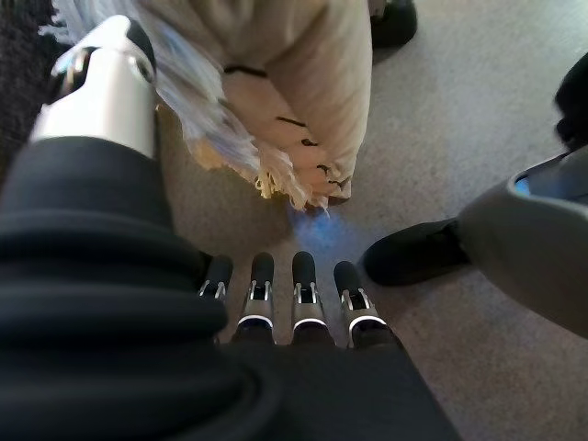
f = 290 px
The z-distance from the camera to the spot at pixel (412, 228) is 392 mm.
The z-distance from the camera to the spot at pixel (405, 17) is 449 mm.
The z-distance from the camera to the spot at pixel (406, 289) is 405 mm.
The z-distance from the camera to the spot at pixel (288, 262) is 422 mm.
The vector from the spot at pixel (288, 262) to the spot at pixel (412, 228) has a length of 177 mm.
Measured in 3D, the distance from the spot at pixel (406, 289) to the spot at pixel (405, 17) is 404 mm.
